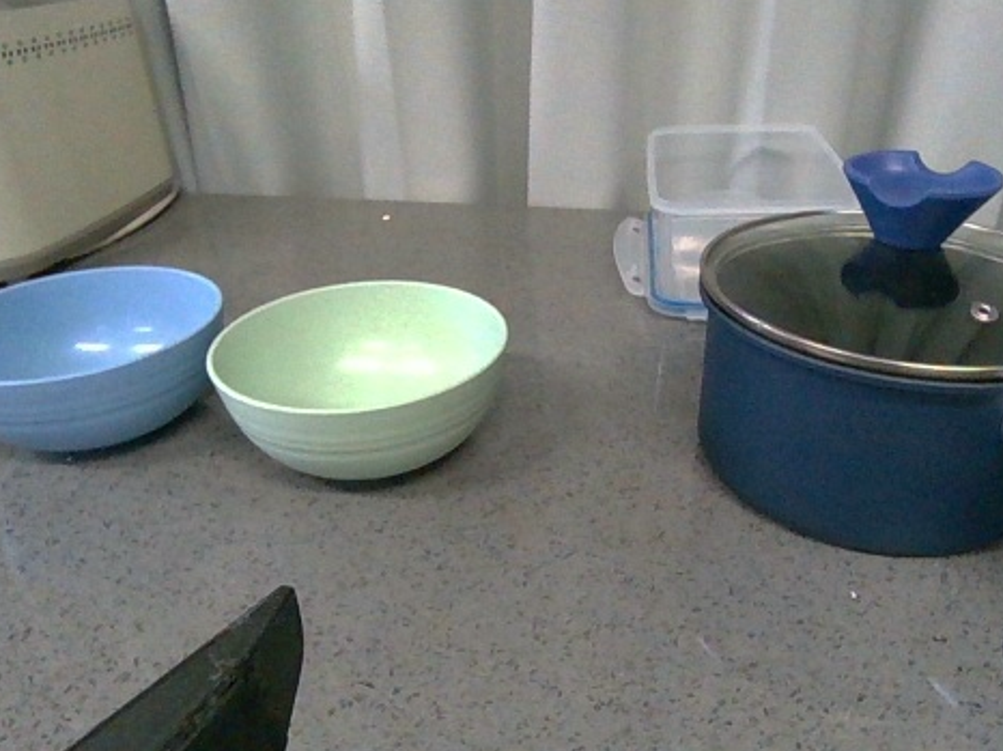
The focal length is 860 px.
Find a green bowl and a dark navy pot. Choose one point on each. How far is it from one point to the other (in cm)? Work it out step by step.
Green bowl: at (362, 377), depth: about 44.3 cm
Dark navy pot: at (905, 394), depth: about 30.2 cm
Offset in the image plane: about 22.5 cm
Depth offset = 44.3 - 30.2 = 14.1 cm
Distance = sqrt(offset in the image plane^2 + depth offset^2) = sqrt(22.5^2 + 14.1^2) = 26.6 cm
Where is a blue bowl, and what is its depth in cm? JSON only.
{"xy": [67, 353], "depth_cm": 45.5}
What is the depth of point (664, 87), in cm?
70.6
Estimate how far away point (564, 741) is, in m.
0.270
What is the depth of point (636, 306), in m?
0.560
